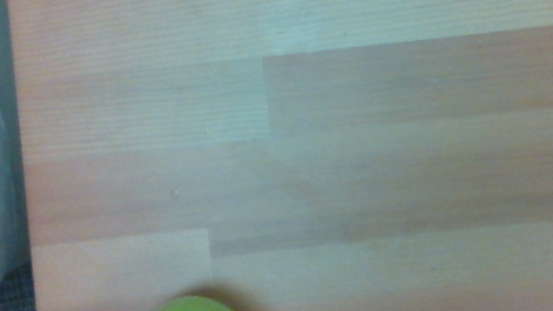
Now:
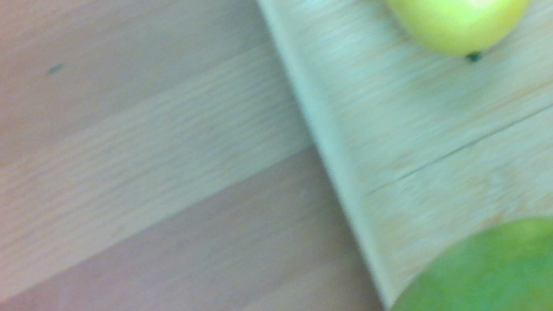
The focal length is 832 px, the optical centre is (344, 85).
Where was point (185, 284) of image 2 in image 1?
[534, 78]
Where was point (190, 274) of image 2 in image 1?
[540, 73]
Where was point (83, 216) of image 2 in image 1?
[480, 9]
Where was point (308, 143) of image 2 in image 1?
out of view
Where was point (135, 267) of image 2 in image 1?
[504, 55]
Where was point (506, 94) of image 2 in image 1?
out of view
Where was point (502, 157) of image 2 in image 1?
out of view
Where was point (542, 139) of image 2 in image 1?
out of view
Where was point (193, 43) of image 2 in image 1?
out of view
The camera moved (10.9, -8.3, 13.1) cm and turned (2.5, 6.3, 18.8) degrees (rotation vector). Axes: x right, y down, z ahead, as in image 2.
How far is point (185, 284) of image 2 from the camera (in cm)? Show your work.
Same point in image 1: (534, 78)
Lens distortion: small
Without the rotation = (534, 78) rotated by (-2.5, -6.3, -18.8) degrees = (435, 68)
Shift in x = 435 - 185 = 250 px
Pixels from centre = 435 - 344 = 91 px
Depth = (focal length * move right - pixels from centre * move ahead) / shift = (832 * 10.9 - 91 * 13.1) / 250 = (9068.8 - 1192.1) / 250 = 7876.7 / 250 = 31.5 cm
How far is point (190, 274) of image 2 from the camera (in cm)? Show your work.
Same point in image 1: (540, 73)
Lens distortion: small
Without the rotation = (540, 73) rotated by (-2.5, -6.3, -18.8) degrees = (439, 62)
Shift in x = 439 - 190 = 249 px
Pixels from centre = 439 - 344 = 95 px
Depth = (focal length * move right - pixels from centre * move ahead) / shift = (832 * 10.9 - 95 * 13.1) / 249 = (9068.8 - 1244.5) / 249 = 7824.3 / 249 = 31.4 cm
